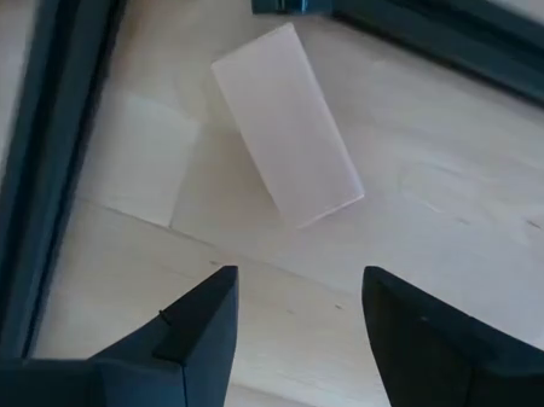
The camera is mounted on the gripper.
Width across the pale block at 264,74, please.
Around 3.0 cm, I'd say.
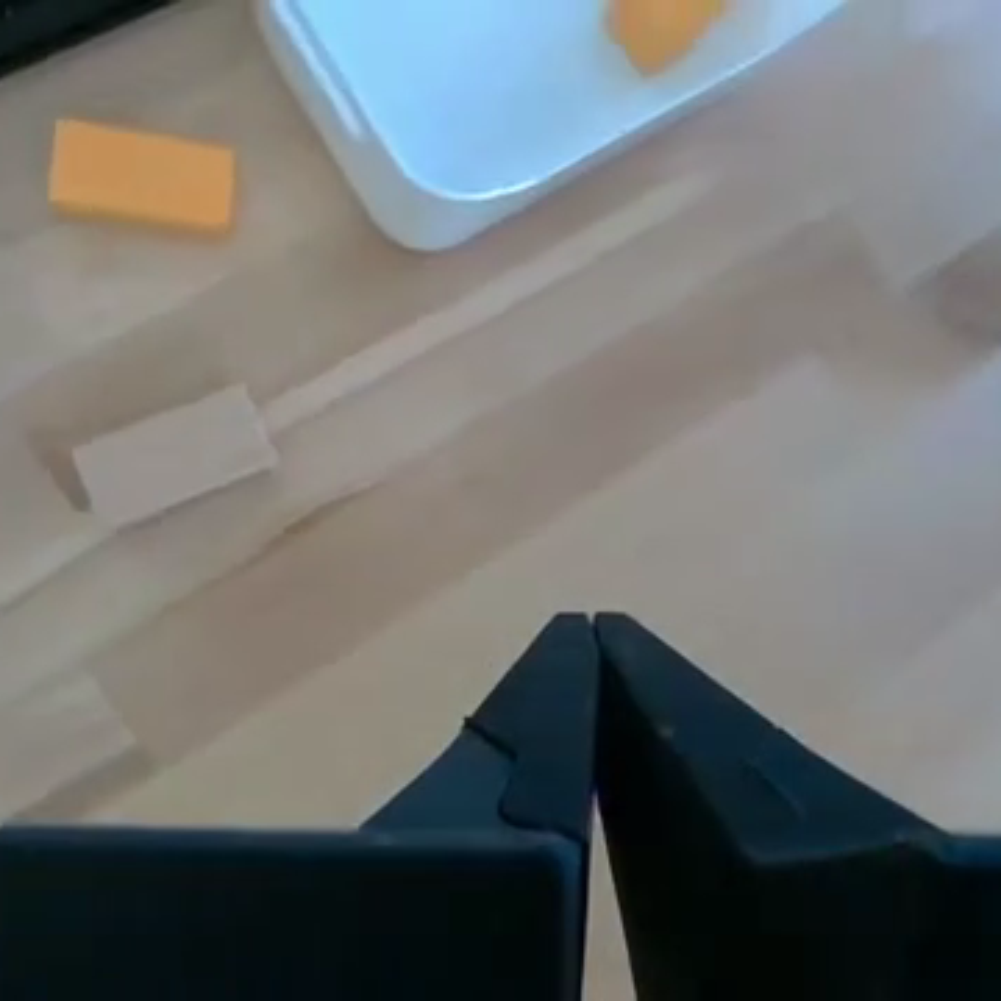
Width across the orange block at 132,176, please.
Around 3.1 cm, I'd say.
